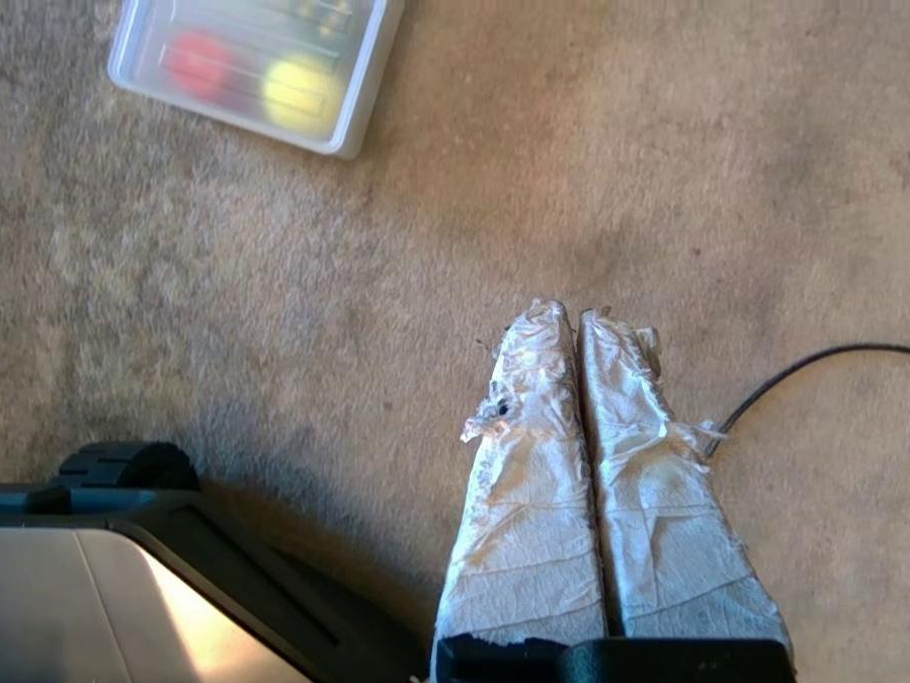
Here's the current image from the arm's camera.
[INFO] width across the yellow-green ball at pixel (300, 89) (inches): 2.5
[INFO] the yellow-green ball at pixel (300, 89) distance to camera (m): 0.498
